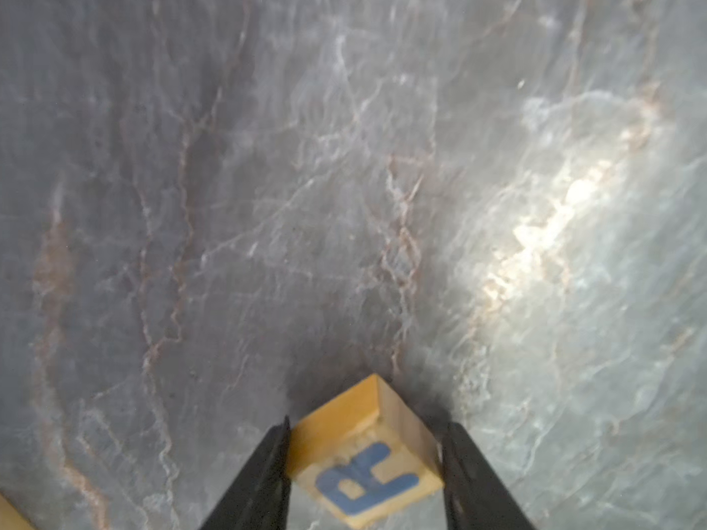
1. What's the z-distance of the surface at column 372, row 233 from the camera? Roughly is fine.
Somewhere near 0.08 m.
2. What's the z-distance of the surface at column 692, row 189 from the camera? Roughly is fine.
Somewhere near 0.07 m.
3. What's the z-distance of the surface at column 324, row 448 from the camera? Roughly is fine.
Somewhere near 0.09 m.
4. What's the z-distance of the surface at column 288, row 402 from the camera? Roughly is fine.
Somewhere near 0.10 m.
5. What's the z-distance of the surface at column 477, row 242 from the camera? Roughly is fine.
Somewhere near 0.08 m.
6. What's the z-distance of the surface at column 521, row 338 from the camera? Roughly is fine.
Somewhere near 0.09 m.
